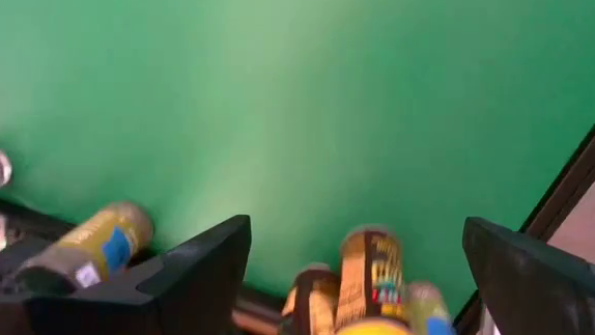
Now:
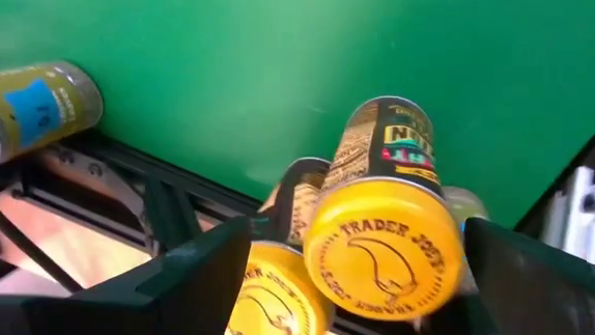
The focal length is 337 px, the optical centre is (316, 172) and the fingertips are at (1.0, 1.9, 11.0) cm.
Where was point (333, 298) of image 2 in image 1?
out of view
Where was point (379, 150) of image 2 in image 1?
[370, 292]
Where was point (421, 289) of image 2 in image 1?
out of view
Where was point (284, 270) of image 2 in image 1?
out of view
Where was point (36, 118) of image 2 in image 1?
[118, 258]
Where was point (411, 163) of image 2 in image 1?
[390, 302]
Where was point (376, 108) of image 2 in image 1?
[363, 243]
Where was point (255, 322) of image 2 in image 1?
out of view
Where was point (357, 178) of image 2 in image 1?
[359, 319]
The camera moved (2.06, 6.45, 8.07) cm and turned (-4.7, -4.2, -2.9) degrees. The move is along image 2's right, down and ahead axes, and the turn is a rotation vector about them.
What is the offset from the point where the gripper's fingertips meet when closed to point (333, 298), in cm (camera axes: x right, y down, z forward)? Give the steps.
Same point in image 1: out of view, so can't triangulate
Depth ~ 10.5 cm
Right of the camera = (x - centre x) * depth / focal length = (333 - 316) * 10.5 / 337 = 0.5 cm
Down from the camera = (y - centre y) * depth / focal length = (298 - 172) * 10.5 / 337 = 3.9 cm
Offset = (right, down, depth) - fingertips = (0.5, 3.9, 10.5) - (1.0, 1.9, 11.0) = (-0.5, 2.0, -0.5) cm
Between the fingers? maybe
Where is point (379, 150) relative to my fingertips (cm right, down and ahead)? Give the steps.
Same point in image 1: (370, 292)
Lens distortion: small
Corrected for the turn = (370, 292) rotated by (4.7, 4.2, 2.9) degrees = (389, 266)
Parallax in y = 266 - 150 = 116 px
Pixels from centre = 266 - 172 = 94 px
Depth = (focal length * move down - pixels from centre * move ahead) / parallax = (337 * 6.45 - 94 * 8.07) / 116 = (2173.65 - 758.58) / 116 = 1415.07 / 116 = 12.2 cm
Right of the camera = (x - centre x) * depth / focal length = (379 - 316) * 12.2 / 337 = 2.3 cm
Down from the camera = (y - centre y) * depth / focal length = (150 - 172) * 12.2 / 337 = -0.8 cm
Offset = (right, down, depth) - fingertips = (2.3, -0.8, 12.2) - (1.0, 1.9, 11.0) = (1.3, -2.7, 1.2) cm
Between the fingers? no
